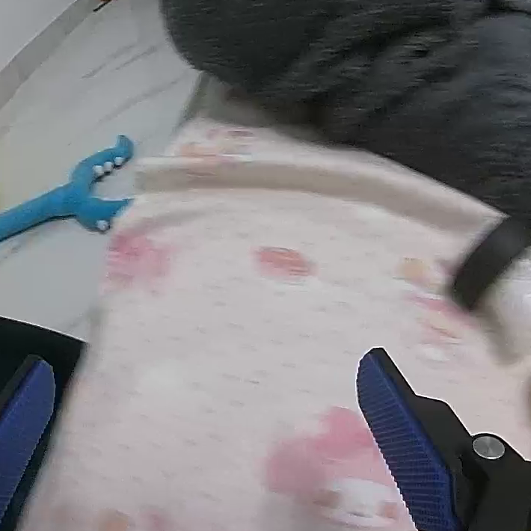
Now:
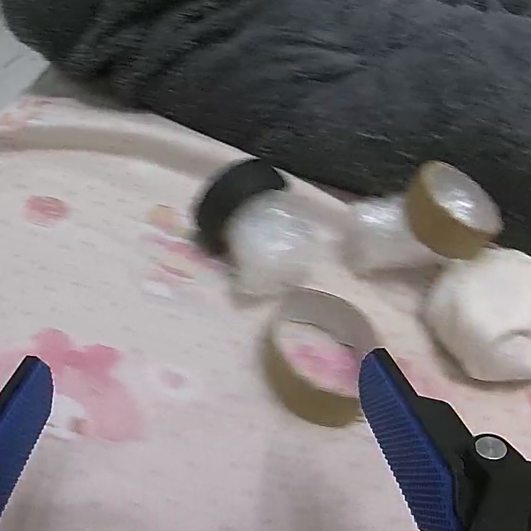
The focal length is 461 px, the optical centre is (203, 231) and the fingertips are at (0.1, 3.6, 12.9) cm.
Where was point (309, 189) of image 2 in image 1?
out of view
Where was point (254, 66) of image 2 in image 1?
[482, 111]
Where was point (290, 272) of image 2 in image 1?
out of view
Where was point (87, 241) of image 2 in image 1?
[344, 302]
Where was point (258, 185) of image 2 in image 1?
[518, 245]
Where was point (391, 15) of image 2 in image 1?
out of view
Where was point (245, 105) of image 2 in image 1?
[475, 152]
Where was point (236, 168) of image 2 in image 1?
[498, 227]
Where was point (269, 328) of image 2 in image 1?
out of view
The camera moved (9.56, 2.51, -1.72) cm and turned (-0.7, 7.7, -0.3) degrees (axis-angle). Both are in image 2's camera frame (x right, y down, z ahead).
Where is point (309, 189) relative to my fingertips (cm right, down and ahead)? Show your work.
Match in image 1: out of view, so can't triangulate
Depth ≈ 24.0 cm
Right of the camera = (x - centre x) × depth / focal length = (309 - 203) × 24.0 / 461 = 5.5 cm
Down from the camera = (y - centre y) × depth / focal length = (189 - 231) × 24.0 / 461 = -2.2 cm
From the fingertips = (right, down, depth) - fingertips = (5.5, -2.2, 24.0) - (0.1, 3.6, 12.9) = (5.4, -5.8, 11.1) cm
Is that point where the fingertips would close? no
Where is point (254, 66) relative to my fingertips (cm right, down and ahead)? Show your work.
Match in image 1: (482, 111)
Lens distortion: too large to triangulate
Depth ≈ 24.8 cm
Right of the camera ≈ 2.9 cm
Down from the camera ≈ -9.3 cm
From the fingertips = (right, down, depth) - fingertips = (2.9, -9.3, 24.8) - (0.1, 3.6, 12.9) = (2.8, -12.9, 11.9) cm
Is that point where the fingertips would close? no
